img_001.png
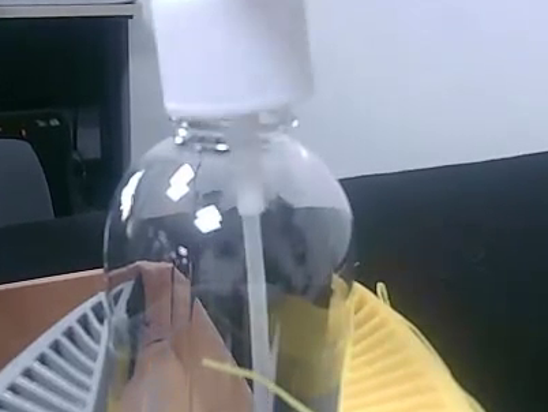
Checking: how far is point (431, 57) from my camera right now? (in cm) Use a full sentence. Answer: The camera is separated from point (431, 57) by 103.4 cm.
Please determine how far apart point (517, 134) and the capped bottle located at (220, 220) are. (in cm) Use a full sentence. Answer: The straight-line distance between point (517, 134) and the capped bottle located at (220, 220) is 90.6 cm.
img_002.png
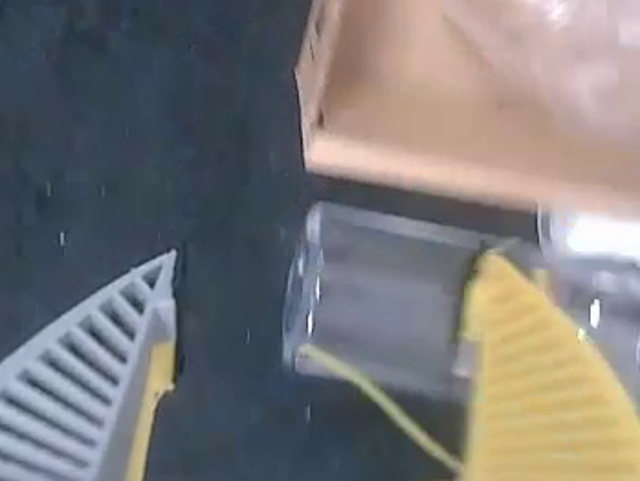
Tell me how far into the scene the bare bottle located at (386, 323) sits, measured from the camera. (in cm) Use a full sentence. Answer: The camera sees the bare bottle located at (386, 323) at a depth of 23.5 cm.
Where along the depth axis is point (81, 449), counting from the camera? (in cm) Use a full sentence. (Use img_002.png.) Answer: The distance from the camera to point (81, 449) is 9.3 cm.
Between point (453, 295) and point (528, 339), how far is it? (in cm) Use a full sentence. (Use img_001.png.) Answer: Measured in 3D, the distance from point (528, 339) to point (453, 295) is 5.8 cm.
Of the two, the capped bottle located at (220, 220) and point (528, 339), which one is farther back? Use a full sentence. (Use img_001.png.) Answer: Depth comparison of the capped bottle located at (220, 220) and point (528, 339): the farther is point (528, 339).
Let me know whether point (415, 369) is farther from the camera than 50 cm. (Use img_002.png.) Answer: no
